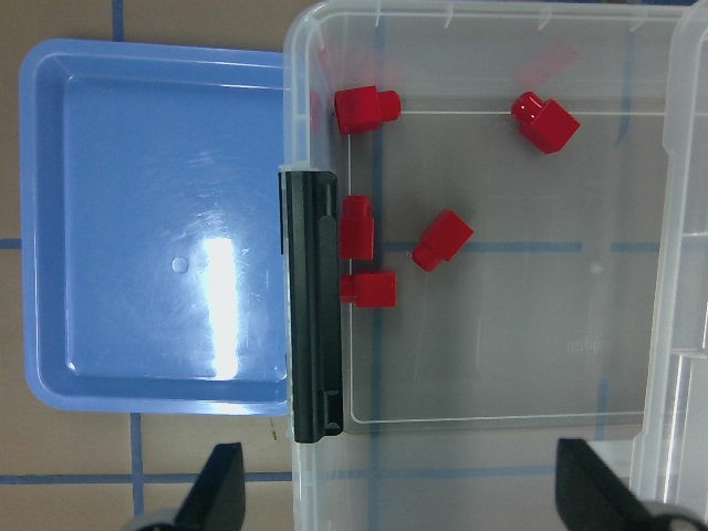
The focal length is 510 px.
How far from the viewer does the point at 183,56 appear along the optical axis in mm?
431

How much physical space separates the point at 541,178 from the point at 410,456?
293 millimetres

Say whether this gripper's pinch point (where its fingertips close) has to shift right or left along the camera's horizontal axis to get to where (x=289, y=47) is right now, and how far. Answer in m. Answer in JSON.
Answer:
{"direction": "left", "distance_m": 0.053}

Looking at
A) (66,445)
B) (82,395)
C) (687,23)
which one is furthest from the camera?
(66,445)

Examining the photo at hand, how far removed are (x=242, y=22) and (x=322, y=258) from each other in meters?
0.269

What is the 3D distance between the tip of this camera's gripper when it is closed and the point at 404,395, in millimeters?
341

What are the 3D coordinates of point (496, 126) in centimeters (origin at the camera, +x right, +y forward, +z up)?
(12.7, 46.9, 12.9)

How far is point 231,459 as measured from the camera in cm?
13.5

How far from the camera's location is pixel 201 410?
0.465 m

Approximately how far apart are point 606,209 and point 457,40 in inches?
9.52

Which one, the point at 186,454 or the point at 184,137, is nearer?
the point at 184,137

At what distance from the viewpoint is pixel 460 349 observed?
1.612 ft

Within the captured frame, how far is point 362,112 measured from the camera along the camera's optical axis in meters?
0.433

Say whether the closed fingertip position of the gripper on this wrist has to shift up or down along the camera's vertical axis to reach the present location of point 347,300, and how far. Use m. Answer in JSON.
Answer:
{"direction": "up", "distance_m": 0.028}

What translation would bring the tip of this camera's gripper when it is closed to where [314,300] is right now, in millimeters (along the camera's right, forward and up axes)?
(-38, 155, 37)

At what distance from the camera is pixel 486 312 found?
0.489 metres

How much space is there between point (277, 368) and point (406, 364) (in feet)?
0.406

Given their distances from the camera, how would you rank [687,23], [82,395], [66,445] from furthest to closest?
1. [66,445]
2. [82,395]
3. [687,23]

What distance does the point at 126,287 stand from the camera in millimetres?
477

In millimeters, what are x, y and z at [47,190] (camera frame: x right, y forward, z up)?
(-270, 446, 67)

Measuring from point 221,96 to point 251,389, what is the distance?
0.888 ft

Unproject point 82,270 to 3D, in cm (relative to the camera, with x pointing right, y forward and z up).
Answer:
(-25.3, 47.3, -0.3)

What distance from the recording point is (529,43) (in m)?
0.348

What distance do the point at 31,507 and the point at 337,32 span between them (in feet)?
1.709

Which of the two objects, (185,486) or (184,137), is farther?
(185,486)

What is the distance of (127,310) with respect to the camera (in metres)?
0.479
